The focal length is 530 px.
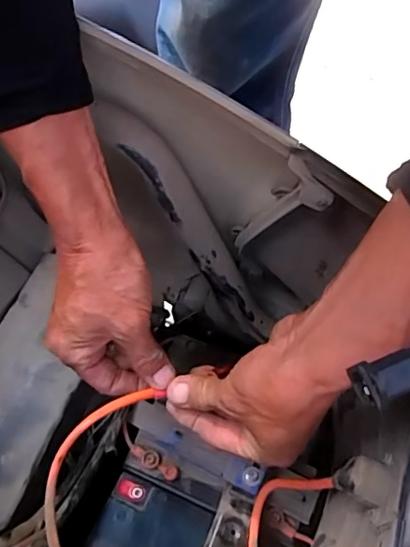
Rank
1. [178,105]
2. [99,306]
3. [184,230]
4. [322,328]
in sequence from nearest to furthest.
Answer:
[322,328] → [99,306] → [178,105] → [184,230]

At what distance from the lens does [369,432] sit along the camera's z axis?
420 millimetres

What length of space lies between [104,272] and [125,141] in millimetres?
125

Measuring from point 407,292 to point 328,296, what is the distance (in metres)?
0.049

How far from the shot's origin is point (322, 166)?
335 mm

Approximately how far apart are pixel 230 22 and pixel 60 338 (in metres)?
0.390

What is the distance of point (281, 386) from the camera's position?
313mm

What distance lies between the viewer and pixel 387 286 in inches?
10.97

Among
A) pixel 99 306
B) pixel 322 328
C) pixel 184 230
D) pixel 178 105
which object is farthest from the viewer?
pixel 184 230

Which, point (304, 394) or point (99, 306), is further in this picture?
point (99, 306)

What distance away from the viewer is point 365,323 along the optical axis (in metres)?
0.285

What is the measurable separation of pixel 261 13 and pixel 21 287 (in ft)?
1.218

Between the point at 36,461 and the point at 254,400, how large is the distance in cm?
20.9

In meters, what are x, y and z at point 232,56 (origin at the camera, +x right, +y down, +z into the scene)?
(0.031, -0.245, 0.600)

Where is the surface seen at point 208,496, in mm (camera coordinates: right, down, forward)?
(3, 207, 495)

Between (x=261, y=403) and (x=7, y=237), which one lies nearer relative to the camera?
(x=261, y=403)

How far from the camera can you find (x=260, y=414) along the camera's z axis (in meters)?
0.329

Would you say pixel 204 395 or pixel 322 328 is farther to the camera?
pixel 204 395

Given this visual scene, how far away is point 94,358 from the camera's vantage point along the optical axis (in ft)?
1.244

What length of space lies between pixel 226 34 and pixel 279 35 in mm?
57

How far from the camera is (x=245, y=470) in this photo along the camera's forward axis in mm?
471

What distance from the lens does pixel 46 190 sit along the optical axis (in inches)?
12.82

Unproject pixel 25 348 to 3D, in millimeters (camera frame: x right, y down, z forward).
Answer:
(-159, 67, 476)
